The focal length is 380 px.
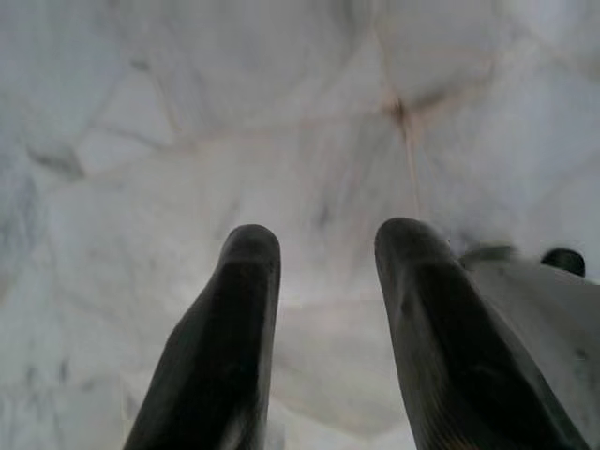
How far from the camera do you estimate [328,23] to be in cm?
63.6

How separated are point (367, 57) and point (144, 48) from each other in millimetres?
401

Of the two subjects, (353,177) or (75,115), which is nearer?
(353,177)

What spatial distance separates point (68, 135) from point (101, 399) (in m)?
0.54

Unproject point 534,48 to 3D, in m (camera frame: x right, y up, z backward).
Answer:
(0.367, 0.278, -0.602)

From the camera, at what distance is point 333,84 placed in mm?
640

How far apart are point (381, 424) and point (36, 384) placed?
717mm

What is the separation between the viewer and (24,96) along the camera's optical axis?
799mm

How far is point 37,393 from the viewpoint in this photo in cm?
80.8

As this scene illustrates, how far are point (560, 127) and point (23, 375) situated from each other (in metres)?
1.13

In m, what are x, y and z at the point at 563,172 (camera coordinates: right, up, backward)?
(0.417, 0.081, -0.606)

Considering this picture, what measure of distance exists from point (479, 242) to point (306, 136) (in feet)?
1.11

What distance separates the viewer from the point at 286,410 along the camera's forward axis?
2.280 ft

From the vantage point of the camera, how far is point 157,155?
2.274 ft

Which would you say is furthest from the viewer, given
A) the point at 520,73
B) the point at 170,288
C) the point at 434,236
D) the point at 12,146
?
the point at 12,146

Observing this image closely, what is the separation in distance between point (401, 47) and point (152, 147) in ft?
1.53

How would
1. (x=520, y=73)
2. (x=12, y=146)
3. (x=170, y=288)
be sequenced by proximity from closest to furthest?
(x=520, y=73) < (x=170, y=288) < (x=12, y=146)

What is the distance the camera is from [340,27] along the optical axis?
633mm

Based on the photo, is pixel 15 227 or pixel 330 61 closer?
pixel 330 61

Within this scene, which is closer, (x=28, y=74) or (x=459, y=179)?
(x=459, y=179)

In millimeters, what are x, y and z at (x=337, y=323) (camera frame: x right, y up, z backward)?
(61, -176, -669)

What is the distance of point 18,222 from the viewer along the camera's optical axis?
2.538ft

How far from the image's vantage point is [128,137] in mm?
706
